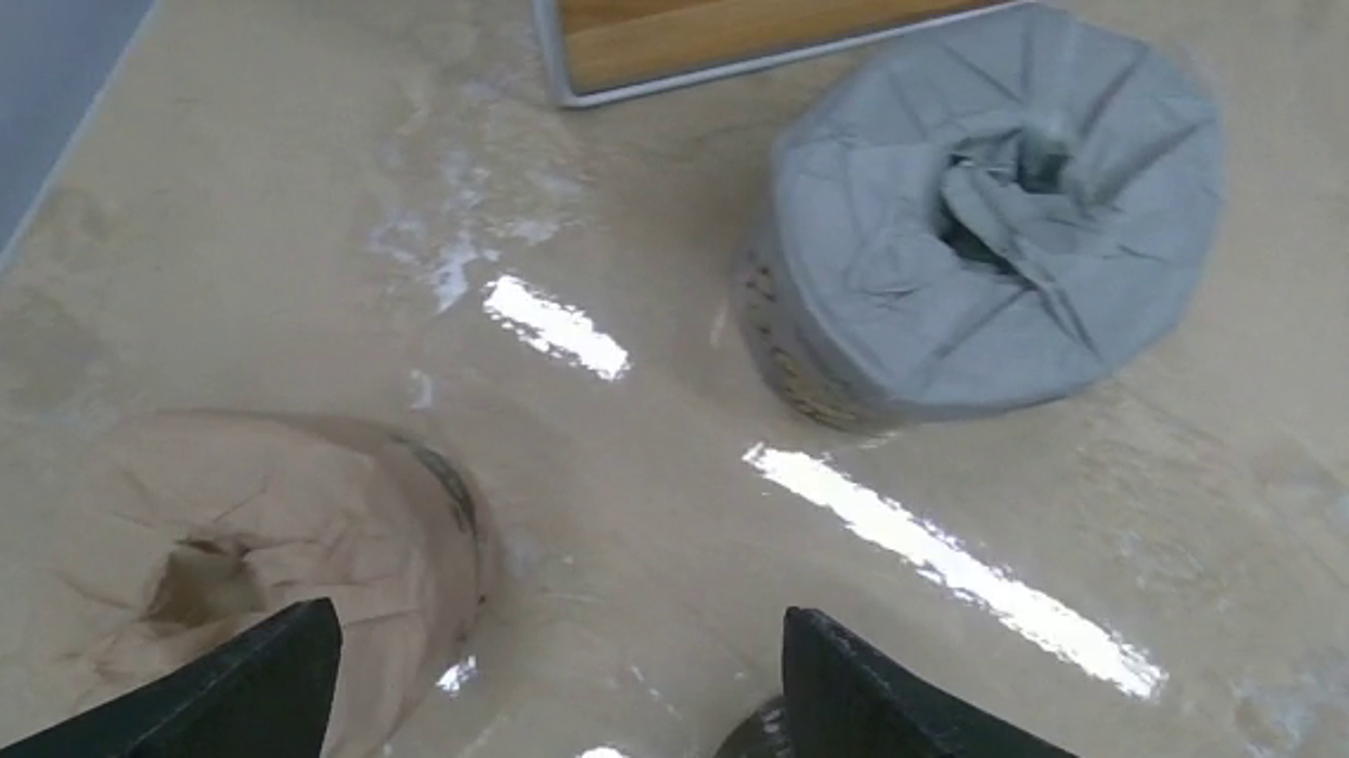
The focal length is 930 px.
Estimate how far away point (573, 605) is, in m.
0.342
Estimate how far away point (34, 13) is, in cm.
33.7
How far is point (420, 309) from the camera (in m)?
0.347
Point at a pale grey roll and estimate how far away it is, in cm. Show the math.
Pixel: (999, 200)
Edge pixels: (774, 256), (1222, 166)
Size in the image = sqrt((1222 - 774)^2 + (256 - 166)^2) = 457 px
True size: about 11.2 cm
Distance = focal length * true size / size in the image = 930 * 11.2 / 457 = 22.8 cm
